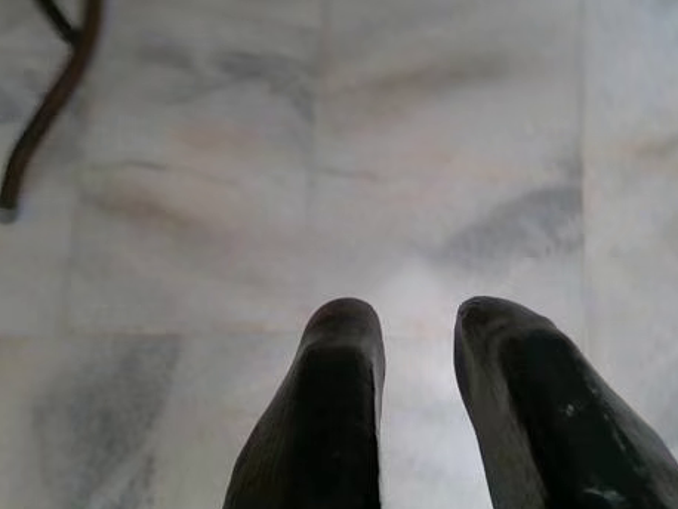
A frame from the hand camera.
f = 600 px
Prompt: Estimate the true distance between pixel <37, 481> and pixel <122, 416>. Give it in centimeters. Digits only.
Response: 11.6

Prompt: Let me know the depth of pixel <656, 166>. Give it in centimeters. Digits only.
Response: 74.0

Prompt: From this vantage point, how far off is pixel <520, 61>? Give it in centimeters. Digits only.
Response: 80.6

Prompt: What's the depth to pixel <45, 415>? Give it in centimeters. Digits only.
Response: 69.1

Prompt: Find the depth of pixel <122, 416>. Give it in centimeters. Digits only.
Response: 68.4

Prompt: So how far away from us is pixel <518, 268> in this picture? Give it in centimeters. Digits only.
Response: 70.9

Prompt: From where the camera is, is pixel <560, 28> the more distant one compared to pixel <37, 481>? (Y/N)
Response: Y

